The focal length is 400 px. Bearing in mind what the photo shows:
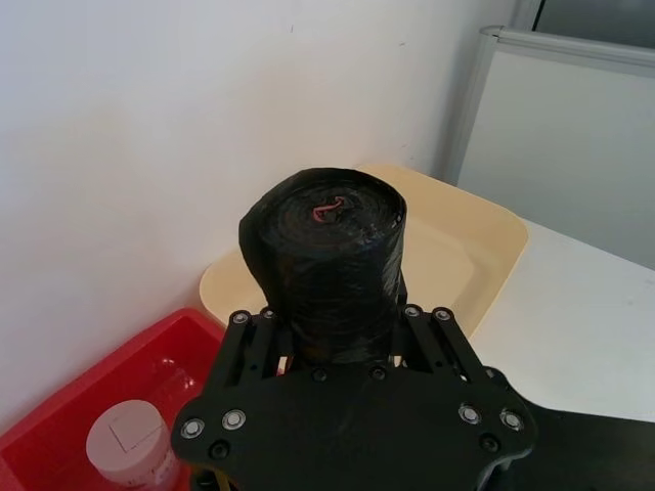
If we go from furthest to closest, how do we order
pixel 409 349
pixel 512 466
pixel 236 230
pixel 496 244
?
pixel 496 244 > pixel 236 230 > pixel 409 349 > pixel 512 466

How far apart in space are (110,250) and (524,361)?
0.434 m

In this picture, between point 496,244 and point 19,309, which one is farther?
point 496,244

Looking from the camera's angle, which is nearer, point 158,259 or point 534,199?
point 158,259

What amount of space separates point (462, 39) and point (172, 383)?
2.347 feet

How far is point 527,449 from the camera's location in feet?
0.309

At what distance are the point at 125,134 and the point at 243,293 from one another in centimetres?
22.7

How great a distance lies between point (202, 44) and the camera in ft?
1.059

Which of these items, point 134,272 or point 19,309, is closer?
point 19,309

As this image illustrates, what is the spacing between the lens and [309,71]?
44.1cm

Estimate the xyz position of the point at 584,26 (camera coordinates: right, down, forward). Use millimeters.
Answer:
(501, -429, 774)

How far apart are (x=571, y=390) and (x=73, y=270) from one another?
19.07 inches

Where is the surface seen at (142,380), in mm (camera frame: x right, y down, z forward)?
(-165, 119, 358)

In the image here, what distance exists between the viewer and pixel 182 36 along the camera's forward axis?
0.305 metres

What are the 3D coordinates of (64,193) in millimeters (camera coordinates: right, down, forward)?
(-178, -36, 271)

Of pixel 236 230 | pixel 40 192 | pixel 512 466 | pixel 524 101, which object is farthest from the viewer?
pixel 524 101

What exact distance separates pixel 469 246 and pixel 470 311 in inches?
5.14

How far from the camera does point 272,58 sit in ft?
1.291

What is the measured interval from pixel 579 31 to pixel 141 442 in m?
0.977

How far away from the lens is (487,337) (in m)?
0.473

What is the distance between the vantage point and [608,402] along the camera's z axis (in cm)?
41.4

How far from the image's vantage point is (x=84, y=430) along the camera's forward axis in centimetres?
32.2

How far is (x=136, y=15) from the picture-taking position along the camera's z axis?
0.888 feet
